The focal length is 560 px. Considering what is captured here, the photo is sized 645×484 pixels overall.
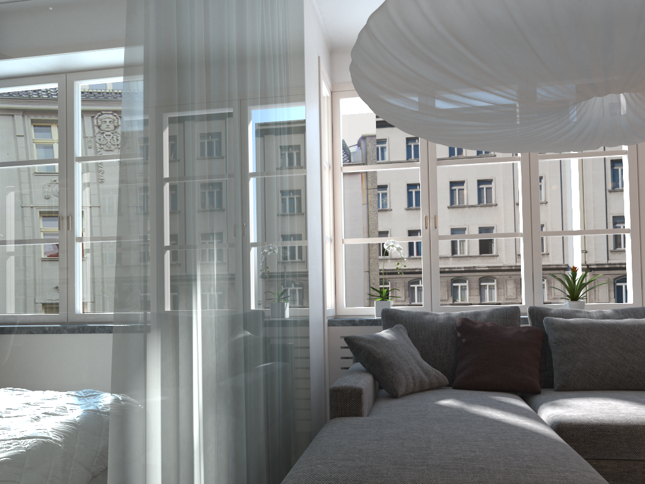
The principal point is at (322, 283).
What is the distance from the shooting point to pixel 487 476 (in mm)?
1591

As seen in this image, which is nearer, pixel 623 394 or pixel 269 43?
pixel 269 43

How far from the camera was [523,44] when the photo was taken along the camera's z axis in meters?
1.21

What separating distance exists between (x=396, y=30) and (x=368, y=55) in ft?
0.52

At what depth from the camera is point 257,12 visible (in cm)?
224

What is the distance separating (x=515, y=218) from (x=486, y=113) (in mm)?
57311

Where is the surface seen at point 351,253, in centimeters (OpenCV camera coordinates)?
(326, -343, 6198)

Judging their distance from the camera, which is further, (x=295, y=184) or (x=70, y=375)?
(x=295, y=184)

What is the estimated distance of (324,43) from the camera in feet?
12.7

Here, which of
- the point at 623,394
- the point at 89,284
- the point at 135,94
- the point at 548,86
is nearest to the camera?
the point at 89,284

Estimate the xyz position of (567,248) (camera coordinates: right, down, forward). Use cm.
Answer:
(2324, -334, 5276)

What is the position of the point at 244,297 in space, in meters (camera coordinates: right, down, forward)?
(-0.28, 0.05, 1.99)

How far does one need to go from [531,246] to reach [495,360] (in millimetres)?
1170

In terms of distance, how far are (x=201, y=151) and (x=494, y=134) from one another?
2.96 ft

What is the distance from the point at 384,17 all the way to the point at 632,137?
3.27 ft

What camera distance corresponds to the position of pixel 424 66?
1376 millimetres

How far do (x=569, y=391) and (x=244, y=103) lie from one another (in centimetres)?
218

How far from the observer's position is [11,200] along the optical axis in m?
0.86

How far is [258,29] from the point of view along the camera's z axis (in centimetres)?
225

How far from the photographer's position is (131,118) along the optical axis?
4.04 feet

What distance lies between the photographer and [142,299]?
1259mm

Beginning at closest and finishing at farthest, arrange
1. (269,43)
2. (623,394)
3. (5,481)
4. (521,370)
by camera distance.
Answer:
(5,481) → (269,43) → (623,394) → (521,370)
